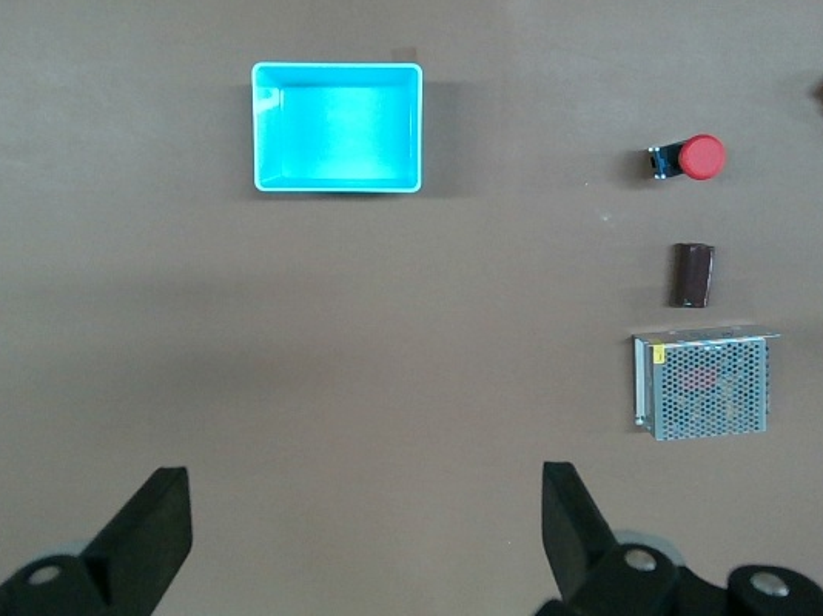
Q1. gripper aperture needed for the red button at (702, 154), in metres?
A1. approx. 0.040 m

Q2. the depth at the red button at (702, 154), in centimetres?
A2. approx. 52.0 cm

